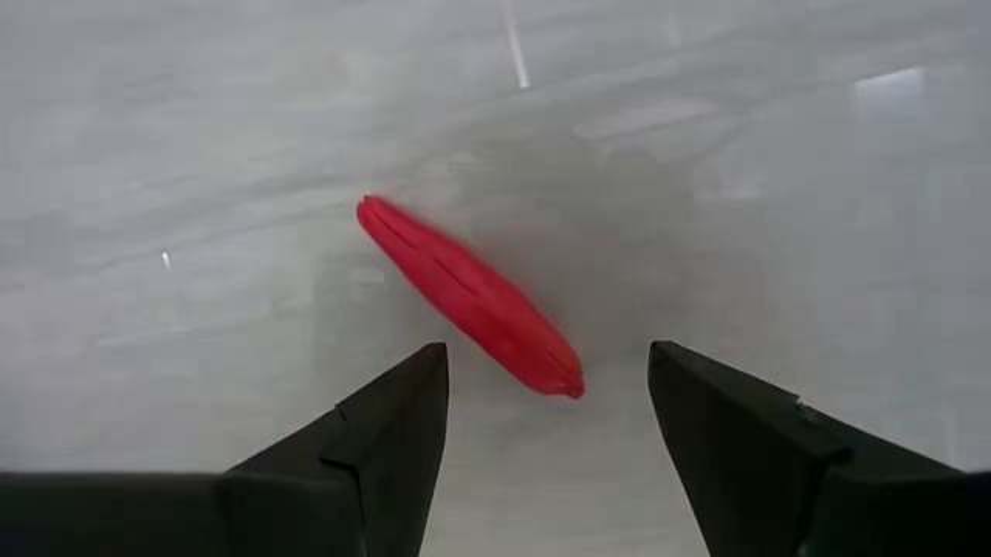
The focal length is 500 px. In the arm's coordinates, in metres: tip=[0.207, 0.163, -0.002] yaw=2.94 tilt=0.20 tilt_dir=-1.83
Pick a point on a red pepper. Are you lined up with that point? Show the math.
Red pepper: pixel (463, 294)
Where the gripper would land: (546, 371)
Error right in the image ≈ -0.017 m
Error up in the image ≈ 0.018 m
Image right, in the arm's axes = (cos(yaw), sin(yaw)) = (cos(2.94), sin(2.94)) = (-0.980, 0.200)
Image up, in the arm's axes = (-sin(yaw), cos(yaw)) = (-0.200, -0.980)
Move = error right × image right + error up × image up = -0.017 × (-0.980, 0.200) + 0.018 × (-0.200, -0.980) = (0.013, -0.021) m
New position = tip + move = (0.207, 0.163) + (0.013, -0.021) = (0.220, 0.142) m
Length of the move = √(0.013² + (-0.021)²) = 0.025 m
Lined up (within 0.02 m)? 0.025 ≥ 0.02, so no
